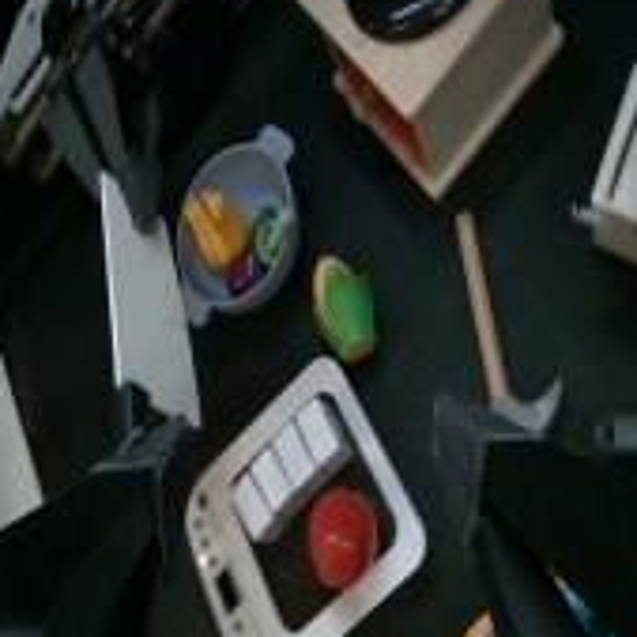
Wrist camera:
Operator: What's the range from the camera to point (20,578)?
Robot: about 7.7 cm
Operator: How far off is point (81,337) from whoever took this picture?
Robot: about 65.5 cm
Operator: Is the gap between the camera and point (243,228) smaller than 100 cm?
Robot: yep
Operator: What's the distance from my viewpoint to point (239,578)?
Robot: about 49.9 cm
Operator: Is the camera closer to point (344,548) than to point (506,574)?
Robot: nope
